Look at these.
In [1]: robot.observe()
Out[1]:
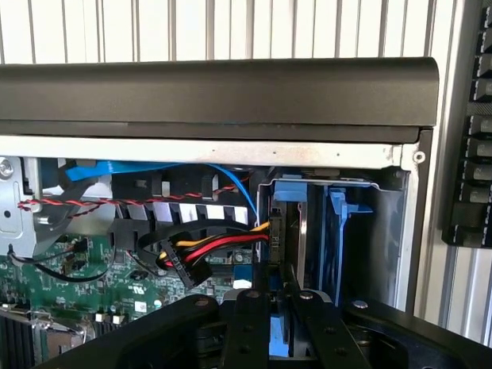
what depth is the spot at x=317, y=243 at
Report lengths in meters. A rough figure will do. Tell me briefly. 0.20 metres, roughly.
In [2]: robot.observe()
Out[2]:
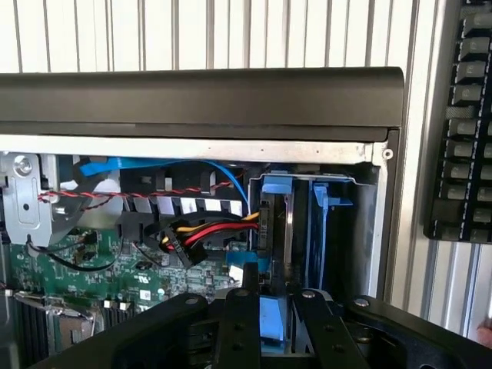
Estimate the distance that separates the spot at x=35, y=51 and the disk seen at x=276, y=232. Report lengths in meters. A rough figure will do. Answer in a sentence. My estimate is 0.38 metres.
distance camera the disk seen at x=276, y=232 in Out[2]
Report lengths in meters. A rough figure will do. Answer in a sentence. Its depth is about 0.18 metres.
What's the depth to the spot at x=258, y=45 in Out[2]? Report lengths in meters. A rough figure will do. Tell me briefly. About 0.32 metres.
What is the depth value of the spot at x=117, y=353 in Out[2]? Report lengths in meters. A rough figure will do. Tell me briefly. Depth: 0.07 metres.
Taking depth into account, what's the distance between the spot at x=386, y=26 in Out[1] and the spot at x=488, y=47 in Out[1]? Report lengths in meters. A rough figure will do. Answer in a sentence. My estimate is 0.08 metres.
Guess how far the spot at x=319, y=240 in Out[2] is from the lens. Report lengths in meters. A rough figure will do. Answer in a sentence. It's roughly 0.20 metres from the lens.
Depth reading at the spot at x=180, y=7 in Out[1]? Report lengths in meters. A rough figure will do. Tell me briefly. Around 0.32 metres.
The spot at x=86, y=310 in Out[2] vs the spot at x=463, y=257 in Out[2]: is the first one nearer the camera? no
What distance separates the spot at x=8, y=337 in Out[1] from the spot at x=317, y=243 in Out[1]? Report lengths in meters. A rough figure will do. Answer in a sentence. My estimate is 0.41 metres.
